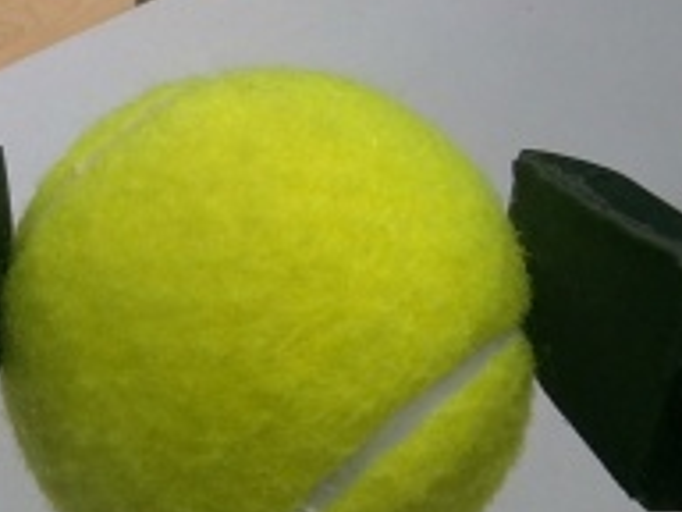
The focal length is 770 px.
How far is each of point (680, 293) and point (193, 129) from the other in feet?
0.160

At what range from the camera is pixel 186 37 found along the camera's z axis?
1.399 feet

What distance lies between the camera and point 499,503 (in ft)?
0.906

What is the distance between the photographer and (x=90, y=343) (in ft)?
0.223

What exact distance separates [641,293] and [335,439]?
37 millimetres

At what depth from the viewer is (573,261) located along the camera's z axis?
0.311 ft

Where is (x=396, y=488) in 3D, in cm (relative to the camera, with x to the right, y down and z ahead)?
(0.5, 2.1, 7.0)

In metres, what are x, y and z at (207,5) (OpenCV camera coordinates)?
(-0.079, -0.148, 0.450)

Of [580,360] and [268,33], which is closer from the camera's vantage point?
[580,360]

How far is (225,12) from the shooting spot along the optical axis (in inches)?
17.59

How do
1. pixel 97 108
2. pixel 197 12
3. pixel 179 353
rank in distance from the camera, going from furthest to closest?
pixel 197 12 → pixel 97 108 → pixel 179 353

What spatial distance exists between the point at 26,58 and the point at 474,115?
0.240 m

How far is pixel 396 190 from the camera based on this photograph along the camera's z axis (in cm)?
7.3

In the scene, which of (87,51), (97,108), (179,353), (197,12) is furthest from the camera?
(197,12)

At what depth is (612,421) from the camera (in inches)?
3.52

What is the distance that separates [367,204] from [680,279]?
0.032m

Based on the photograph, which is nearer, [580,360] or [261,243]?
[261,243]

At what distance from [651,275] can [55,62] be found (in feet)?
1.249

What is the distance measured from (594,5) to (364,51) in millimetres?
159

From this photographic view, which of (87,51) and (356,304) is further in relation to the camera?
(87,51)

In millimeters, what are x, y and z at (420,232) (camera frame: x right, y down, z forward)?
(7, -2, 73)

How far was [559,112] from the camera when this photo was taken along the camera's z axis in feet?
1.411

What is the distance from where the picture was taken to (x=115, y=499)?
70 millimetres
